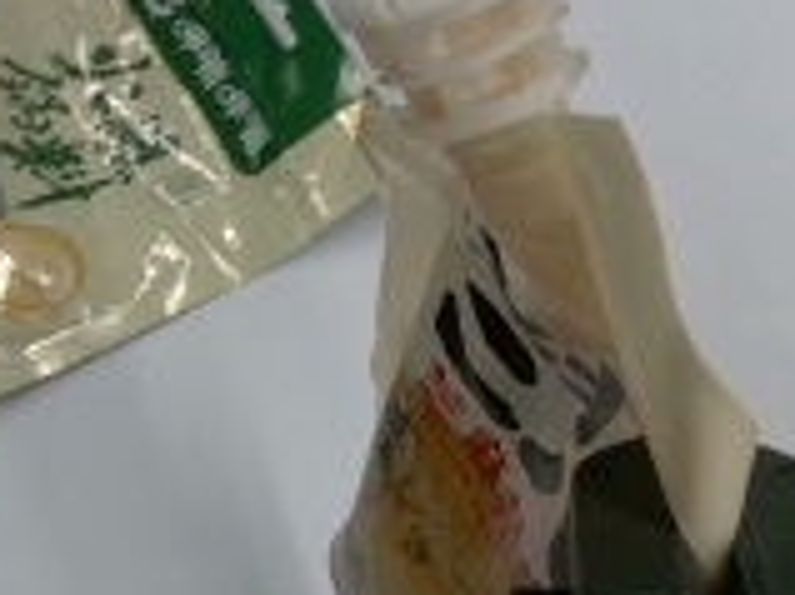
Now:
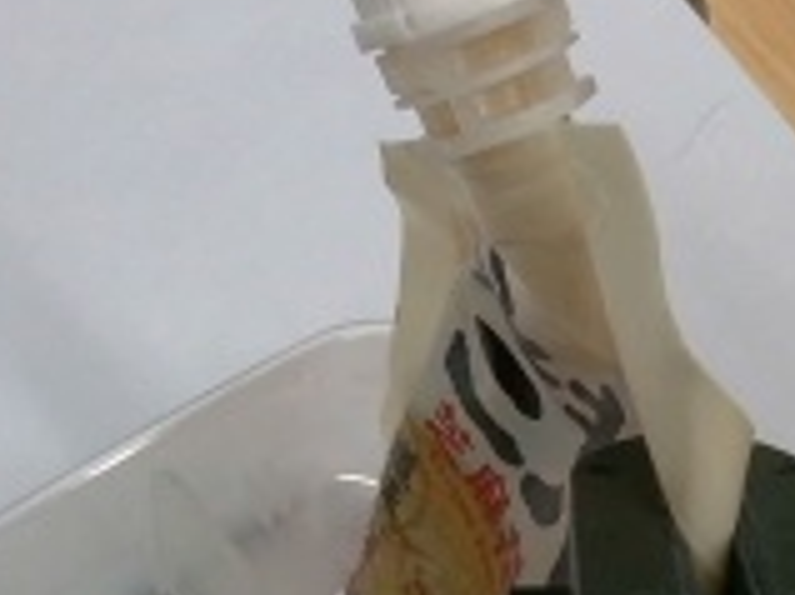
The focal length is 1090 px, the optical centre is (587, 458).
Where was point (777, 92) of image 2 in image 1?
out of view
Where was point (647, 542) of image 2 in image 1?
on the gripper
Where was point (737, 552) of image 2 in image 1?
on the gripper
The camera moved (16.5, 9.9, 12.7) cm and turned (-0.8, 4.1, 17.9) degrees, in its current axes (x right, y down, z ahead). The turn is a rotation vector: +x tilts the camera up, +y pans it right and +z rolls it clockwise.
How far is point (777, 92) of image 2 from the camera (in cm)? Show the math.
In image 1: out of view, so can't triangulate
Estimated depth ≈ 34.3 cm
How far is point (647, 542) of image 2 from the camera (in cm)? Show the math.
In image 1: it moves with the camera, so can't triangulate
Estimated depth ≈ 8.8 cm
